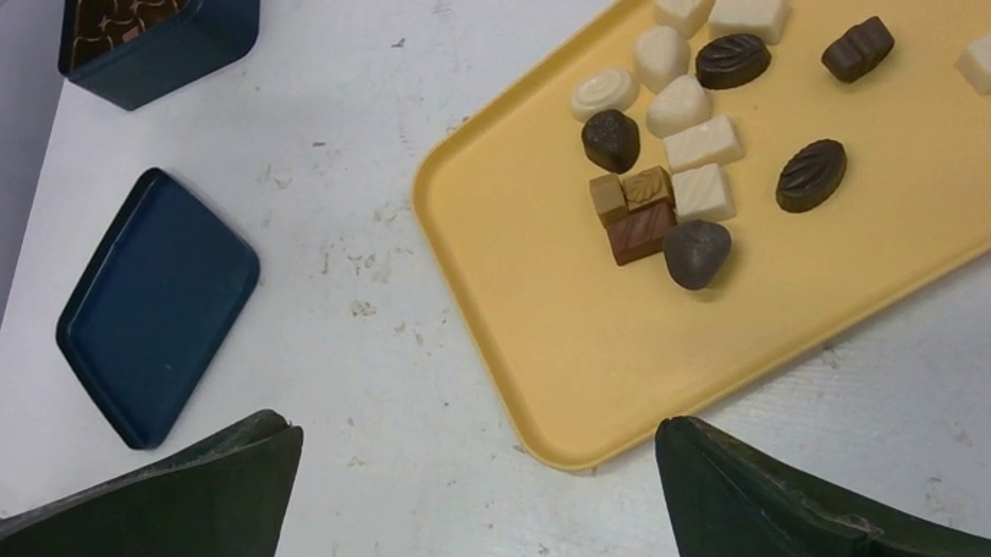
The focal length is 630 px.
- Any idea how wide the cream cube located at column 701, row 191 is in cm?
= 2.5
- What's the distance between the chocolate located at column 812, row 173 and the cream cube located at column 701, row 191 in cm?
= 4.9
- I need the width of the chocolate located at column 812, row 173. In cm, please.
= 2.4
- Need depth of the yellow tray from the camera. In cm, please.
= 32.8
- Give me the range from the camera to the dark blue box located at column 205, row 36. In cm, please.
= 49.7
